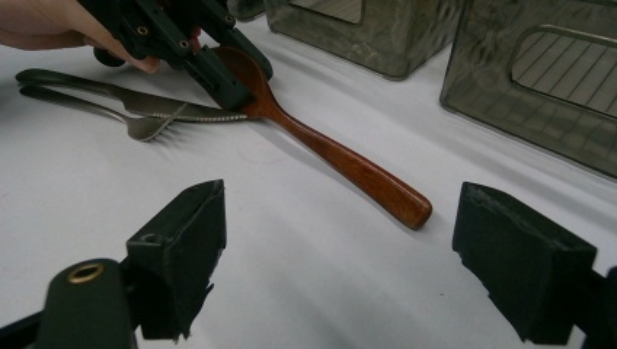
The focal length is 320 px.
Looking at point (430, 186) and point (236, 73), the camera sits closer to point (430, 186).
The z-distance from the camera to point (482, 275) is 8.3 centimetres.
The estimated distance from point (430, 186) to point (60, 176) is 22.1 centimetres.
The distance between the camera and point (430, 154) comes out to 17.7 centimetres.
Measured from the camera, point (245, 323) is 12.8 centimetres away.
Point (236, 73) lies at a distance from point (430, 154) of about 13.9 centimetres.
Point (159, 103) sits 23.1 centimetres from the camera.
